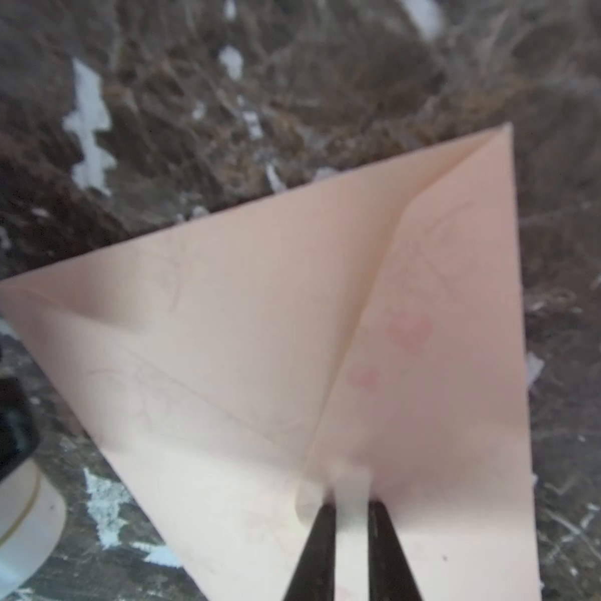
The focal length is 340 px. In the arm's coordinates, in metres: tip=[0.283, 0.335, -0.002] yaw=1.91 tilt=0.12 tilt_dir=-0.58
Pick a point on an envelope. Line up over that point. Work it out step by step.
Envelope: at (277, 353)
Where the gripper would land: (346, 493)
Offset right in the picture ≈ -0.015 m
Offset up in the picture ≈ 0.044 m
Picture right, in the arm's axes = (cos(yaw), sin(yaw)) = (cos(1.91), sin(1.91)) = (-0.333, 0.943)
Picture up, in the arm's axes = (-sin(yaw), cos(yaw)) = (-0.943, -0.333)
Move = offset right × picture right + offset up × picture up = -0.015 × (-0.333, 0.943) + 0.044 × (-0.943, -0.333) = (-0.036, -0.029) m
New position = tip + move = (0.283, 0.335) + (-0.036, -0.029) = (0.247, 0.306) m
Distance to move = √((-0.036)² + (-0.029)²) = 0.046 m
Lined up to begin with (within 0.02 m)? 0.046 ≥ 0.02, so no
